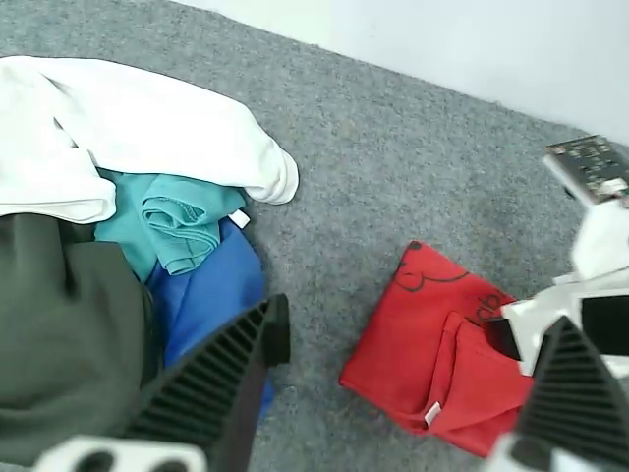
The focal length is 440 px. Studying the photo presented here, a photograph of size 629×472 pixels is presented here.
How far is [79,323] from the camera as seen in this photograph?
226mm

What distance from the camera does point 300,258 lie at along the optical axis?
0.364 meters

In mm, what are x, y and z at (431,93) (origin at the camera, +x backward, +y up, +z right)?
(-484, 155, 129)

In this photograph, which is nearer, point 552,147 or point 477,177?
point 552,147

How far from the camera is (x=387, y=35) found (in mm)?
453

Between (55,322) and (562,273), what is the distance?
1.375 ft

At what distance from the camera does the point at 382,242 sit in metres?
0.390

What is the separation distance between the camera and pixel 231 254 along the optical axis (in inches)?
11.70

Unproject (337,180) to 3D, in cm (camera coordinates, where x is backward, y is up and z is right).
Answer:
(-40.6, 5.2, 2.2)

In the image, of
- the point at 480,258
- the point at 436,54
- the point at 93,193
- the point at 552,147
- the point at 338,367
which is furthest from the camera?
the point at 436,54

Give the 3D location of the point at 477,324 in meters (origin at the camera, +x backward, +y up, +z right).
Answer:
(-0.355, -0.070, 0.131)

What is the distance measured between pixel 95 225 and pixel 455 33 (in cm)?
37.5

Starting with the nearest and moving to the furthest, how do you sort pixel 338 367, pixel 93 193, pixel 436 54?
pixel 93 193
pixel 338 367
pixel 436 54

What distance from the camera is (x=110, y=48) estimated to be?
0.404 metres

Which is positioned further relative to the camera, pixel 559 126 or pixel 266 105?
pixel 559 126

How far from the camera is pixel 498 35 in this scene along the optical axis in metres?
0.438

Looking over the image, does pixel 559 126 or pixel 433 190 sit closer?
pixel 433 190

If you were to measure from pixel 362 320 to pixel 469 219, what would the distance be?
15.4 cm

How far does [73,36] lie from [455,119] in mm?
380

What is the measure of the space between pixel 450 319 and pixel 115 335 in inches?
9.49

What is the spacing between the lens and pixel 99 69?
30.1 centimetres

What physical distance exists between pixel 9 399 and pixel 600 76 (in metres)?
0.564

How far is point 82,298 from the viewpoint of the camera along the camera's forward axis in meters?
0.232
